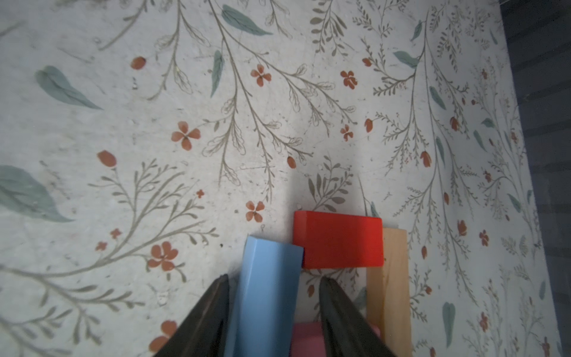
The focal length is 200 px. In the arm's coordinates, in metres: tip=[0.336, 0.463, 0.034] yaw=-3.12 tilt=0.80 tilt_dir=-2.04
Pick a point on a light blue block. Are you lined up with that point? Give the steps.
Light blue block: pixel (268, 278)
Going straight down, the gripper lands at: (275, 287)
Error right in the image ≈ -0.003 m
Error up in the image ≈ 0.004 m
Image right, in the arm's axes = (cos(yaw), sin(yaw)) = (cos(-3.12), sin(-3.12)) = (-1.000, -0.022)
Image up, in the arm's axes = (-sin(yaw), cos(yaw)) = (0.022, -1.000)
Move = error right × image right + error up × image up = -0.003 × (-1.000, -0.022) + 0.004 × (0.022, -1.000) = (0.003, -0.004) m
Target = tip + move = (0.336, 0.463) + (0.003, -0.004) = (0.339, 0.459) m
Length of the move = √(0.003² + (-0.004)²) = 0.005 m
Lined up (within 0.02 m)? 0.005 < 0.02, so yes
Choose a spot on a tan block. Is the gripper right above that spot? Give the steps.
Tan block: pixel (392, 278)
Going straight down, the gripper lands at: (275, 287)
Error right in the image ≈ 0.085 m
Error up in the image ≈ -0.004 m
Image right, in the arm's axes = (cos(yaw), sin(yaw)) = (cos(-3.12), sin(-3.12)) = (-1.000, -0.022)
Image up, in the arm's axes = (-sin(yaw), cos(yaw)) = (0.022, -1.000)
Move = error right × image right + error up × image up = 0.085 × (-1.000, -0.022) + (-0.004) × (0.022, -1.000) = (-0.085, 0.002) m
Target = tip + move = (0.336, 0.463) + (-0.085, 0.002) = (0.251, 0.465) m
Length of the move = √((-0.085)² + 0.002²) = 0.085 m
Lined up (within 0.02 m)? 0.085 ≥ 0.02, so no
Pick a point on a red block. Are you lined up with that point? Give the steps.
Red block: pixel (338, 242)
Going straight down, the gripper lands at: (275, 287)
Error right in the image ≈ 0.041 m
Error up in the image ≈ 0.018 m
Image right, in the arm's axes = (cos(yaw), sin(yaw)) = (cos(-3.12), sin(-3.12)) = (-1.000, -0.022)
Image up, in the arm's axes = (-sin(yaw), cos(yaw)) = (0.022, -1.000)
Move = error right × image right + error up × image up = 0.041 × (-1.000, -0.022) + 0.018 × (0.022, -1.000) = (-0.041, -0.019) m
Target = tip + move = (0.336, 0.463) + (-0.041, -0.019) = (0.295, 0.444) m
Length of the move = √((-0.041)² + (-0.019)²) = 0.045 m
Lined up (within 0.02 m)? 0.045 ≥ 0.02, so no
